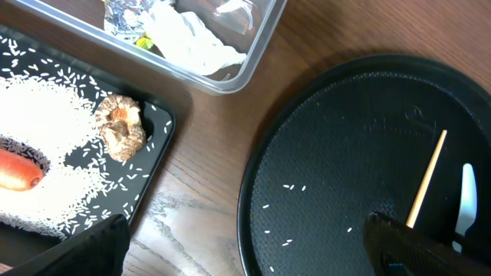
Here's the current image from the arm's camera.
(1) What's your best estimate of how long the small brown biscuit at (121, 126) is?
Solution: 64 millimetres
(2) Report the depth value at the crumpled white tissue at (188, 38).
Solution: 242 millimetres
